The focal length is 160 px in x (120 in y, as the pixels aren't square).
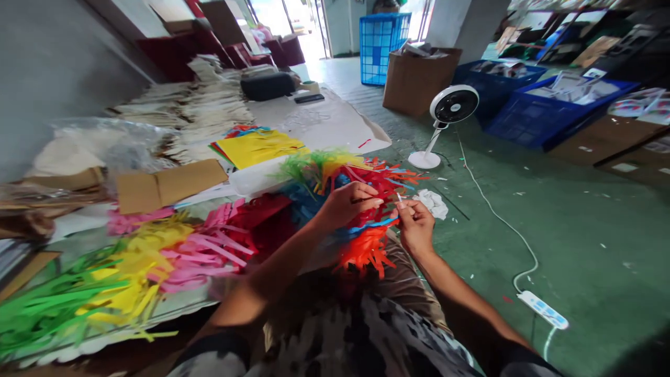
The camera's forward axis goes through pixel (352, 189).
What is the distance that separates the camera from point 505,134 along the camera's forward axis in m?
1.797

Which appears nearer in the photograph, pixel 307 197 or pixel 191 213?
pixel 307 197

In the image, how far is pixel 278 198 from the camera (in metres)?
0.452

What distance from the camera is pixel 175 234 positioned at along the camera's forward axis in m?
0.370

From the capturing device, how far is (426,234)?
12.13 inches

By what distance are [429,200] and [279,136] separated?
1.919ft

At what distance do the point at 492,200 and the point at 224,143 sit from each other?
1.766 metres

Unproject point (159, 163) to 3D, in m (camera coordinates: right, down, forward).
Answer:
(-0.628, -0.111, 0.535)

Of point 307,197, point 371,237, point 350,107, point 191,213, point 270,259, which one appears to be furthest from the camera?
point 350,107

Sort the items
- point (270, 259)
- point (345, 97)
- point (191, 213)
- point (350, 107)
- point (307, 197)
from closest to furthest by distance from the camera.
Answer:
1. point (270, 259)
2. point (307, 197)
3. point (191, 213)
4. point (350, 107)
5. point (345, 97)

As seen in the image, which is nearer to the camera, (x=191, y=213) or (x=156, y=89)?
(x=191, y=213)

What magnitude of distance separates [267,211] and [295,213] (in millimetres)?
66

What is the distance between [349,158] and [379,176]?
10.9 cm

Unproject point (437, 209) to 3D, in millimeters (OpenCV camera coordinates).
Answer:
(206, 64, 397)

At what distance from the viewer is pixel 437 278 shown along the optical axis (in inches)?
11.43

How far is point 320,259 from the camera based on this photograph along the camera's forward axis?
0.326 meters

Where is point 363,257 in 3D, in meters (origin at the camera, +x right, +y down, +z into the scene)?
(0.023, 0.184, 0.335)

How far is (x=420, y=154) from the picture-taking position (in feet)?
5.358

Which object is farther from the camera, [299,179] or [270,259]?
[299,179]

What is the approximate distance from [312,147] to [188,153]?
39.6cm

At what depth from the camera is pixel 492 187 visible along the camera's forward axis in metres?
1.418

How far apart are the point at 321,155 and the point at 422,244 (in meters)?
0.344

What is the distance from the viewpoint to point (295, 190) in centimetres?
43.4
